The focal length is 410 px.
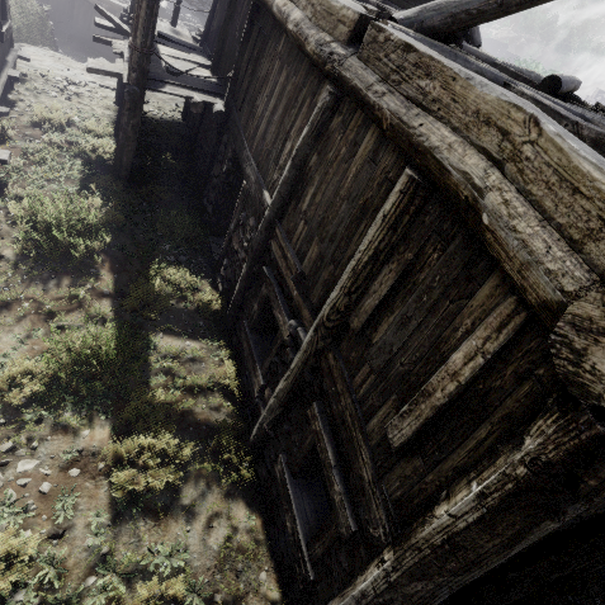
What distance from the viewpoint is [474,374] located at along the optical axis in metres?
2.98

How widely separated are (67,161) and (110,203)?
6.25 ft

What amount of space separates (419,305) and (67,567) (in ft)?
15.4

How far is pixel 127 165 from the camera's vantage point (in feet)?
32.7

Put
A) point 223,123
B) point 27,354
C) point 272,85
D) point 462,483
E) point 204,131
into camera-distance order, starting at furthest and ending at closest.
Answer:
point 204,131, point 223,123, point 272,85, point 27,354, point 462,483

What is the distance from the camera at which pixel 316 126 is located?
5431 mm

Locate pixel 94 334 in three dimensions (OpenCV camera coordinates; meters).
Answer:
(-3.44, 0.51, 6.70)

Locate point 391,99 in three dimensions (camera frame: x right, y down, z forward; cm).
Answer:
(91, -209, 409)

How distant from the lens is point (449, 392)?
3.12 metres

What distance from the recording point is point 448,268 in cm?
333

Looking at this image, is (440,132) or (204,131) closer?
(440,132)

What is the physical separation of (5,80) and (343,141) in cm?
1089

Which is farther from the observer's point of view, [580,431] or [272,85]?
[272,85]

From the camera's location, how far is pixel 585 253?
7.86 feet

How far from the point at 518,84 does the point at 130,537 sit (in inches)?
315

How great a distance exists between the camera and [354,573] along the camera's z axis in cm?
406

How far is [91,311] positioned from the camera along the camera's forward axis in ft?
23.1

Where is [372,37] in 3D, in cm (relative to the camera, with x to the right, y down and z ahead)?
(81, -308, 459)

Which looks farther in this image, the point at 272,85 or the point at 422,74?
the point at 272,85

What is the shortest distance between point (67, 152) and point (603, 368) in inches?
468

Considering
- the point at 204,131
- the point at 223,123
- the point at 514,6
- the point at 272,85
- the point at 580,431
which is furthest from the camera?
the point at 204,131

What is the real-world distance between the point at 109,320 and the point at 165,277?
1.56m

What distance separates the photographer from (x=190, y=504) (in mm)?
5564
